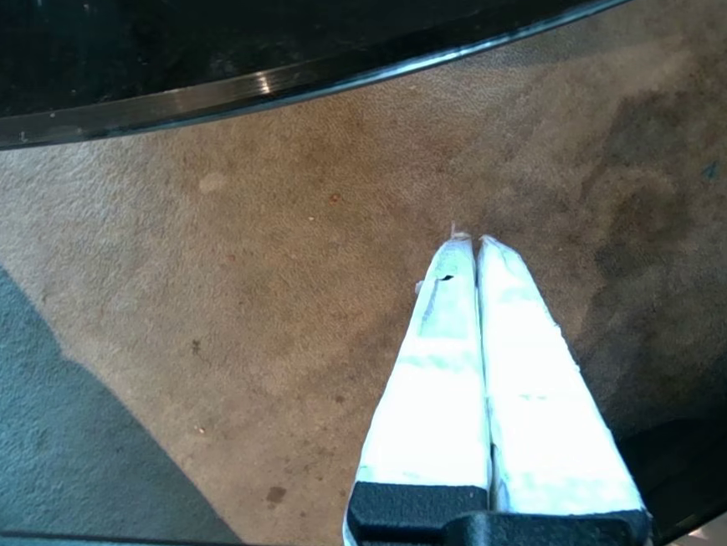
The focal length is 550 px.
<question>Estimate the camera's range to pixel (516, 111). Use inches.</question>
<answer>20.0 in</answer>
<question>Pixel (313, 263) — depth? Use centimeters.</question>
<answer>56.5 cm</answer>
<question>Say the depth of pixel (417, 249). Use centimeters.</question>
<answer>54.8 cm</answer>
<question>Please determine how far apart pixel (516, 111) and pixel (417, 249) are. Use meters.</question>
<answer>0.165 m</answer>
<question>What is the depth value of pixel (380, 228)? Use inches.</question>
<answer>21.6 in</answer>
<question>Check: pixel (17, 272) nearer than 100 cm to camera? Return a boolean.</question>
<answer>true</answer>
